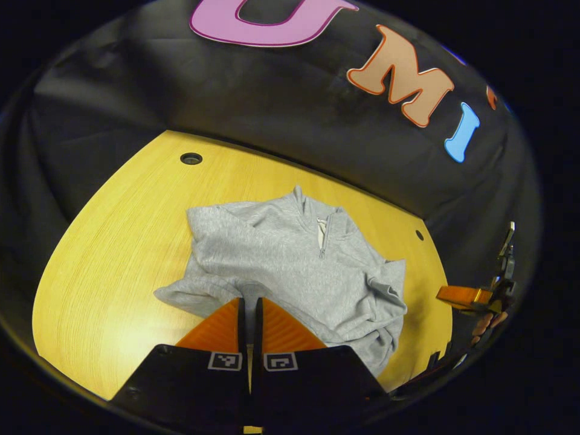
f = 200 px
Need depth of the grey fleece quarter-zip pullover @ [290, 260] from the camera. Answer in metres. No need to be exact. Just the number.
0.30
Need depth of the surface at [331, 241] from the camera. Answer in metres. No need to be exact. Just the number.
0.37
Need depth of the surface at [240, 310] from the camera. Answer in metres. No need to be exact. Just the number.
0.12
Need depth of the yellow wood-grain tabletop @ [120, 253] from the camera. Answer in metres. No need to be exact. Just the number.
0.19
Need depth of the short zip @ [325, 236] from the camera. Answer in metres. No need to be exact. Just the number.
0.37
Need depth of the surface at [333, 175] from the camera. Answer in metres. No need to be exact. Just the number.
0.57
